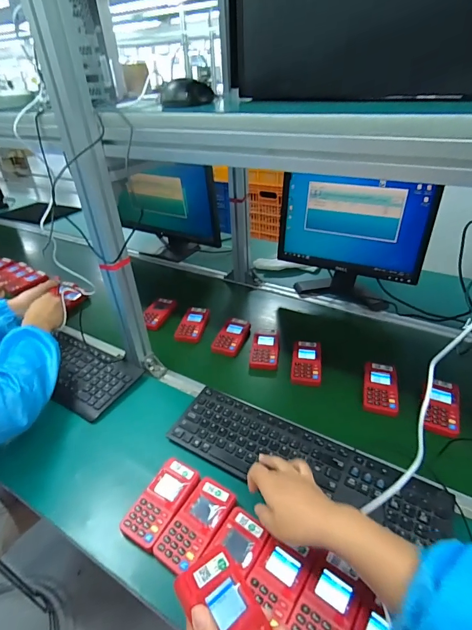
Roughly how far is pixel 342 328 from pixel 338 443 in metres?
0.414

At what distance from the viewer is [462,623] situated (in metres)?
0.287

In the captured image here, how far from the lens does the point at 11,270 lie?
1.161 meters

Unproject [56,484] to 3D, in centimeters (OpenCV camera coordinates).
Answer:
(-28.8, 27.1, 56.1)

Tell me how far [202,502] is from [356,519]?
0.747 ft

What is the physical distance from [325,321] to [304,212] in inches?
11.76

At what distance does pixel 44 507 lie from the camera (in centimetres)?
53.6

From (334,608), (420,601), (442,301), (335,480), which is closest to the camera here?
(420,601)

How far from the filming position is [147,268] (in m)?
1.146

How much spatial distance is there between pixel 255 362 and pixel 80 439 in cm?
37.0

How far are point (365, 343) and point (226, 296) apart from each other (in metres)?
0.435

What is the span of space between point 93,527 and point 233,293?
2.362ft

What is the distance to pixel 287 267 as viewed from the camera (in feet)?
3.683

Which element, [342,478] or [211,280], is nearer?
[342,478]

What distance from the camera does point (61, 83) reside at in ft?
1.543

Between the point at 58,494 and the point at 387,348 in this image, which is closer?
the point at 58,494

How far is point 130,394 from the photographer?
707 mm

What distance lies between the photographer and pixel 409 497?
49.6cm

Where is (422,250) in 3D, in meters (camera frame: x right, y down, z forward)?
(0.439, -0.152, 0.827)

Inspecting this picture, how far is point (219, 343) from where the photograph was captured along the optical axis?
0.815m

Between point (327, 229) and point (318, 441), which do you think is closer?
point (318, 441)

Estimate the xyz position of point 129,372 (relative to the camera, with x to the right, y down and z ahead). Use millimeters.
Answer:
(-225, 122, 743)

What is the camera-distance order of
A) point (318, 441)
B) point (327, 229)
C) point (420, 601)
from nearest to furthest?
point (420, 601), point (318, 441), point (327, 229)
